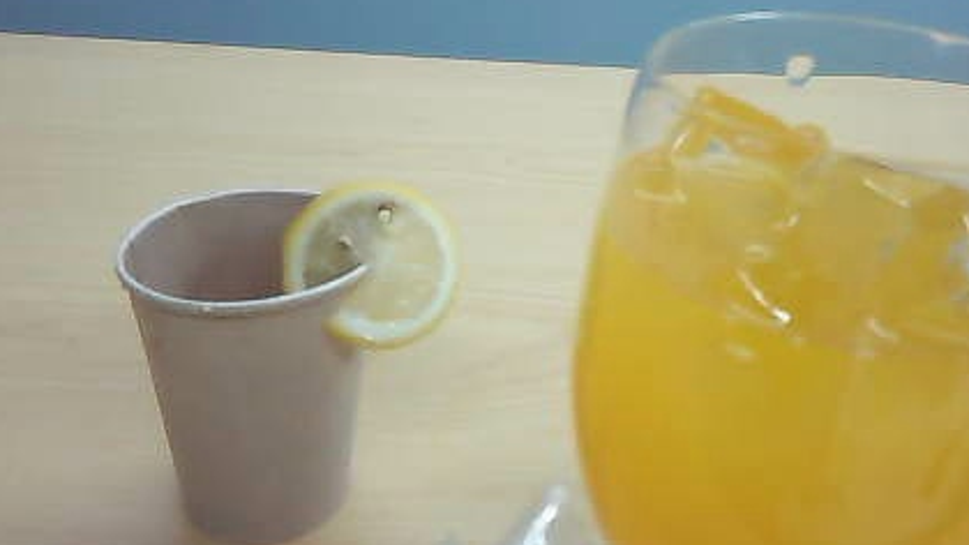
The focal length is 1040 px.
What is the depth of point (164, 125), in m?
0.633
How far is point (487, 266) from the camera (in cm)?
50.1
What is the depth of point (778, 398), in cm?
13.4
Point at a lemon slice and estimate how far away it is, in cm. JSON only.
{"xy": [381, 225], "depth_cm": 31.1}
